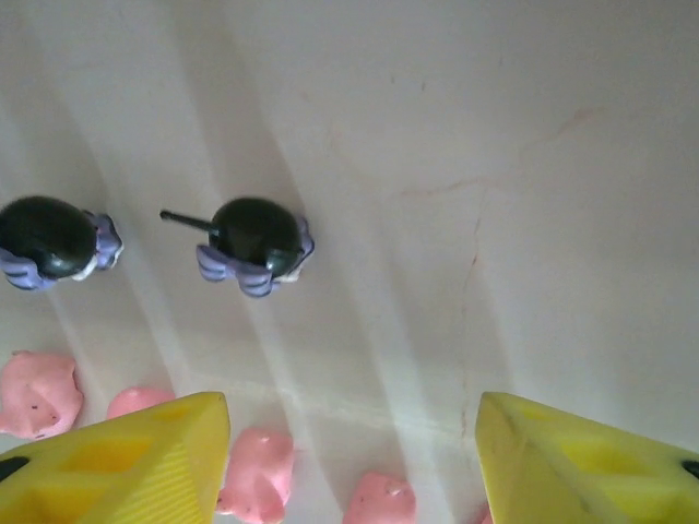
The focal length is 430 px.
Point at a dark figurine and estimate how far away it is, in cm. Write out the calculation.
Position in the image: (260, 246)
Opposite edges: (232, 201), (248, 295)
Span in the image = √((248 − 232)² + (295 − 201)²) = 95 px
Actual span ≈ 3.6 cm
Distance = focal length × actual span / span in the image = 430 × 3.6 / 95 = 16.3 cm
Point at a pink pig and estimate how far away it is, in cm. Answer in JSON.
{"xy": [256, 493], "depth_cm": 18.8}
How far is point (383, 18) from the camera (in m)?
0.19
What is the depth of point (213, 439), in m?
0.09
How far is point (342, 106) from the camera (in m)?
0.19
